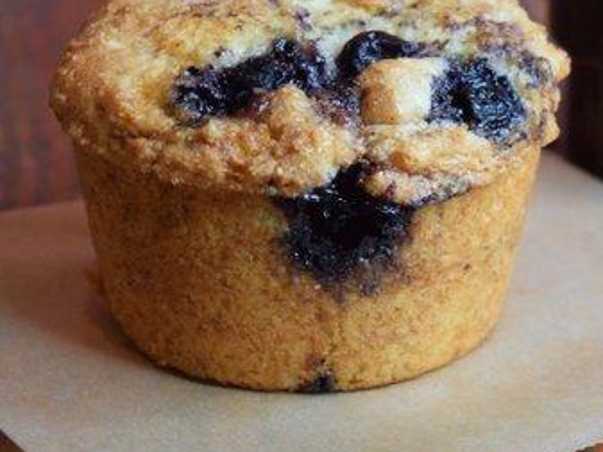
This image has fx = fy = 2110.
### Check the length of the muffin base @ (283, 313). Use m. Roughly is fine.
0.07 m.

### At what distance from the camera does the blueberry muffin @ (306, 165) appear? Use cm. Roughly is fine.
34 cm.

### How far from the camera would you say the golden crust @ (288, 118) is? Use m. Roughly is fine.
0.34 m.

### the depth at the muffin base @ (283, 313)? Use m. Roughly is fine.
0.35 m.

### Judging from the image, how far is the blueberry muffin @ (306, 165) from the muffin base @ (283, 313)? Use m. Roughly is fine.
0.03 m.

